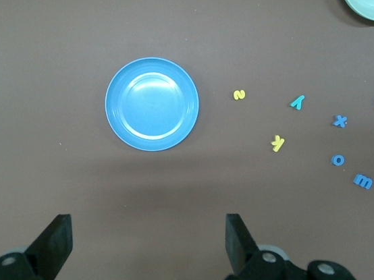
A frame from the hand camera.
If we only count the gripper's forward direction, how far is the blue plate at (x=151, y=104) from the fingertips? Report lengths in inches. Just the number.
16.2
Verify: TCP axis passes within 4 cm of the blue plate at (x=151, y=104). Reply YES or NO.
NO
